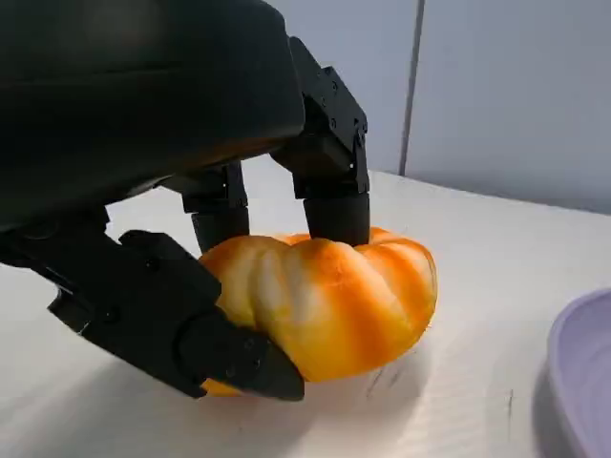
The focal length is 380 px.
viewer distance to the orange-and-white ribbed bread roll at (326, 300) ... 113 mm
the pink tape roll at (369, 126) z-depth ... no pink tape roll visible
